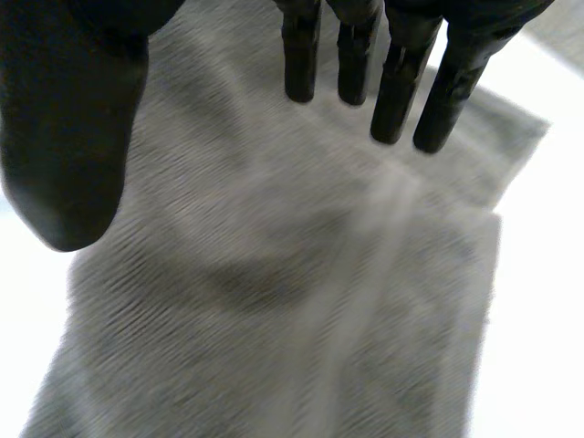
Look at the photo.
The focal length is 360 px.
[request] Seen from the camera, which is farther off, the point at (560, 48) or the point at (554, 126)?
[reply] point at (560, 48)
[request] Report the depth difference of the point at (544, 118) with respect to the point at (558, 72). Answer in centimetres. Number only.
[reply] -13.6
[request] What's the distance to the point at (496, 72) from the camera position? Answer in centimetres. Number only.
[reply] 50.3
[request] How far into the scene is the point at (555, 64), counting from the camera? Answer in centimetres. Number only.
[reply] 61.7
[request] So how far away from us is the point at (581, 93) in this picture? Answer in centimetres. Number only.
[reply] 55.8
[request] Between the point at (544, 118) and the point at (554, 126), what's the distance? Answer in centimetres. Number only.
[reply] 1.6
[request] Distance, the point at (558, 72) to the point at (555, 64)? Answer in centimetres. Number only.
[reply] 4.0
